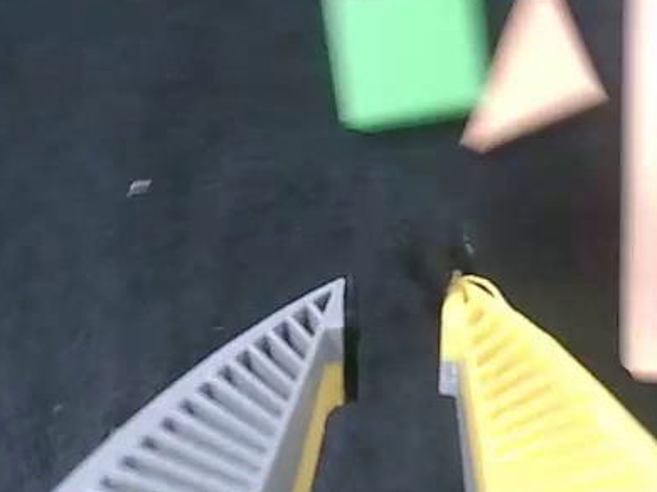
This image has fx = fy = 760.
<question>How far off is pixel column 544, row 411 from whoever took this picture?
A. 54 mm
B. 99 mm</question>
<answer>B</answer>
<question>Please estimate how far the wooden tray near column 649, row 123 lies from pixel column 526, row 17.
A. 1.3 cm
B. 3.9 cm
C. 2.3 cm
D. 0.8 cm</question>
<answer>B</answer>
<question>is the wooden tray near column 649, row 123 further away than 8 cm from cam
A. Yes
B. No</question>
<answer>A</answer>
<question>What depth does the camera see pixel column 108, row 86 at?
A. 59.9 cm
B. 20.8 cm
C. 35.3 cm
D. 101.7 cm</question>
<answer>B</answer>
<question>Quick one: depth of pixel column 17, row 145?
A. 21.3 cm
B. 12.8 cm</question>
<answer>A</answer>
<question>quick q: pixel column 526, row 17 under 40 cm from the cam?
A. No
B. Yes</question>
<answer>B</answer>
